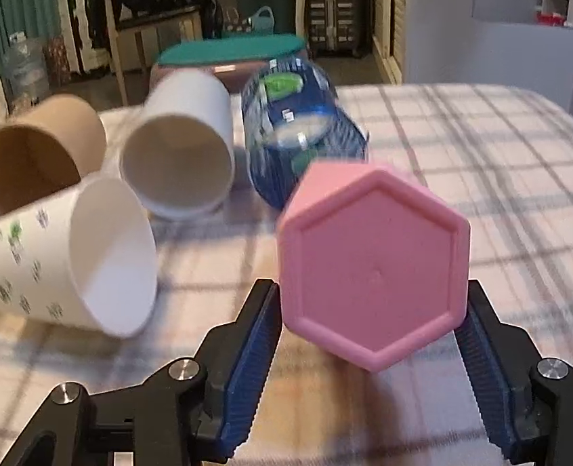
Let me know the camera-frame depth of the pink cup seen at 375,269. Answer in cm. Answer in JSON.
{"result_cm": 9.8}

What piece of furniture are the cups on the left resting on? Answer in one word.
table

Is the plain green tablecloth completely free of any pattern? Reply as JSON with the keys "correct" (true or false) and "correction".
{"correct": false, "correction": "The tablecloth is not plain green; it is whitish with a pattern of lines and small marks."}

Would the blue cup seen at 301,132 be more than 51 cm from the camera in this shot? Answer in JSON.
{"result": false}

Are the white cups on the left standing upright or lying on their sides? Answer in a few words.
lying on their sides

